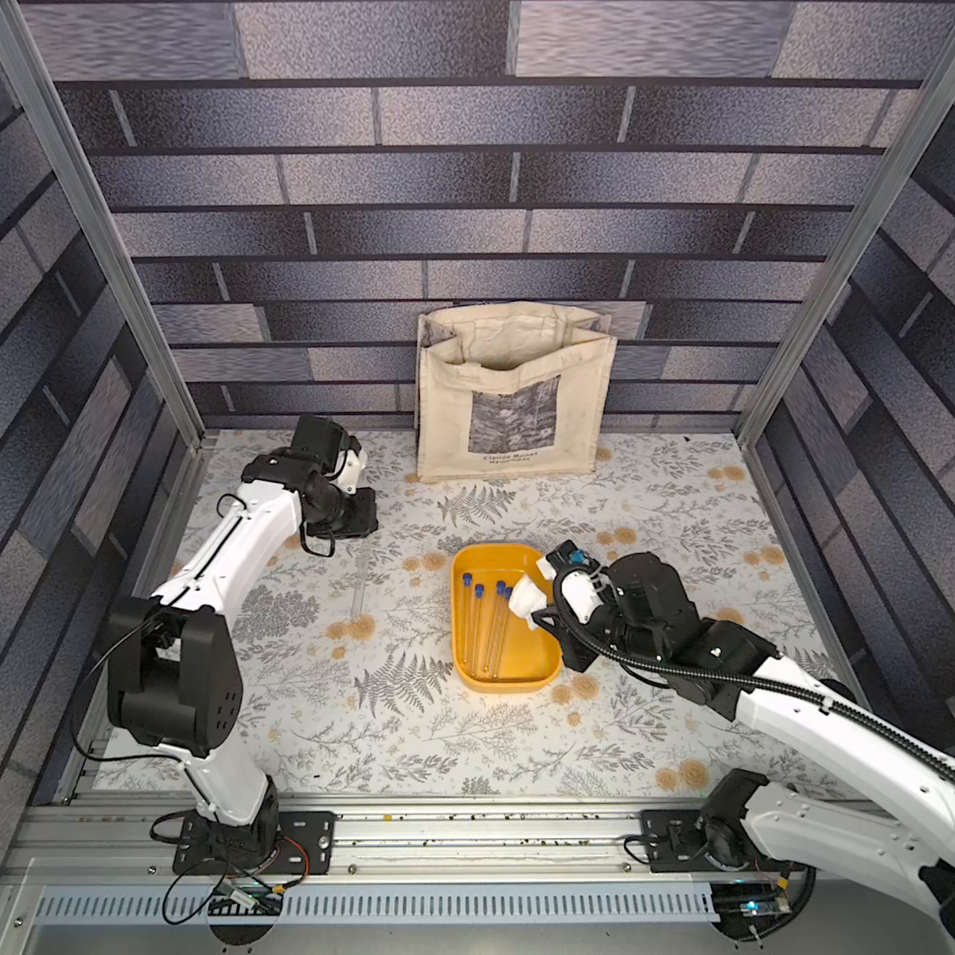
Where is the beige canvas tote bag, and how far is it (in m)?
(502, 389), 0.949 m
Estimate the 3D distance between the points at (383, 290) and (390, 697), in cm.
68.6
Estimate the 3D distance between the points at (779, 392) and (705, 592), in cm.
46.3
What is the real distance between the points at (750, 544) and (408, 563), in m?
0.627
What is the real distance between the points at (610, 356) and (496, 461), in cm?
28.9
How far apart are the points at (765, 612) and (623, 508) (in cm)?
29.3
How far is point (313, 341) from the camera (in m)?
1.106
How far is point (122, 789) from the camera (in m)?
0.800
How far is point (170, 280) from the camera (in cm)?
99.9
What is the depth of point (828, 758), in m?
0.489
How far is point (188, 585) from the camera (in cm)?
49.7
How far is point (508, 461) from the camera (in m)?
1.121
